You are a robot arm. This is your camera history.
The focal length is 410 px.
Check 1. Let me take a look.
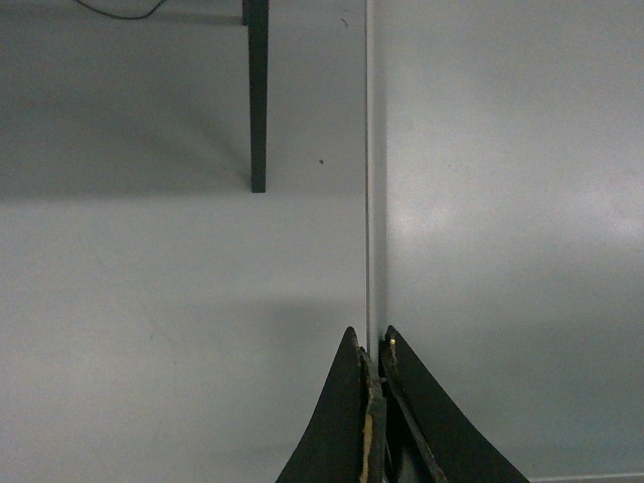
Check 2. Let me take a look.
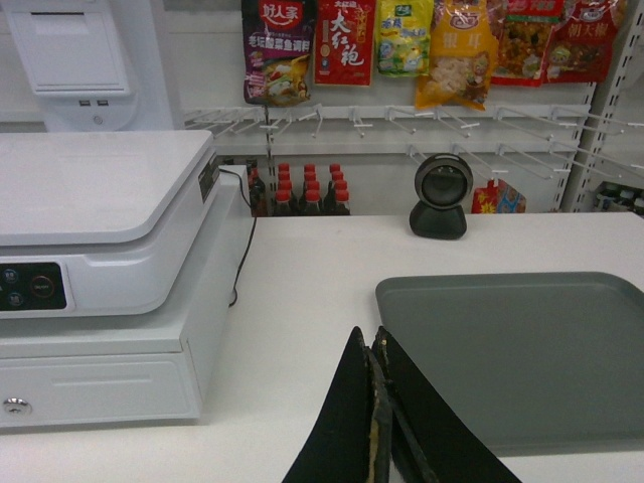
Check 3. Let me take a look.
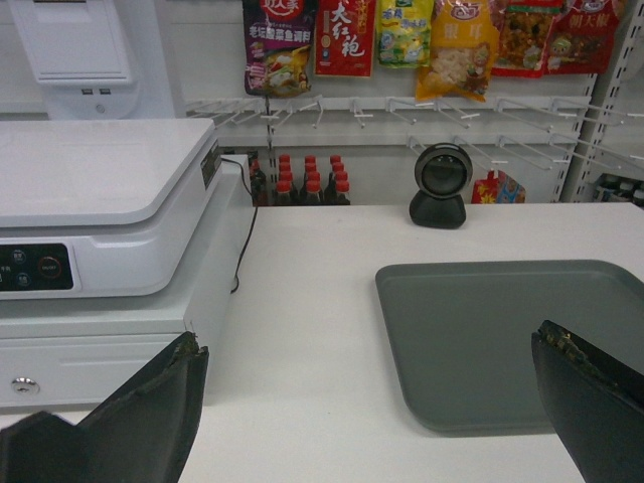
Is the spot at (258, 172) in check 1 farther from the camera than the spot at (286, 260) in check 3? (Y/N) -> Y.
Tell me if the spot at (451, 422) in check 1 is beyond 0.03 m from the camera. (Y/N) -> Y.
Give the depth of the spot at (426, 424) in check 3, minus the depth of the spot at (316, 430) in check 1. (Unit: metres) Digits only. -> 0.278
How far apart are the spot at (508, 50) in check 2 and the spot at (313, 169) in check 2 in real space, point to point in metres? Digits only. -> 0.556
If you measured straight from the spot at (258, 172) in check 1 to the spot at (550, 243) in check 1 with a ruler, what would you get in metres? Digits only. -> 0.837
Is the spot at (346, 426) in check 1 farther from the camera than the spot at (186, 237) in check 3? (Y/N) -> N.
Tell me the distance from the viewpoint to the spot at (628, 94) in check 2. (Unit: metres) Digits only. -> 1.094
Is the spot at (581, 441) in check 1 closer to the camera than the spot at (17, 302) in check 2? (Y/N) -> Y.
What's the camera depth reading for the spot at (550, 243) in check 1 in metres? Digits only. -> 0.112
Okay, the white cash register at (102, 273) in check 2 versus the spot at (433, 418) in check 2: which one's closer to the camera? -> spot at (433, 418) in check 2
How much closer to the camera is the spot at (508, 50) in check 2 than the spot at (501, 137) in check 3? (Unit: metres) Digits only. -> 0.152
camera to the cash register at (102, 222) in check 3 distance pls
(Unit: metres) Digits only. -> 0.286
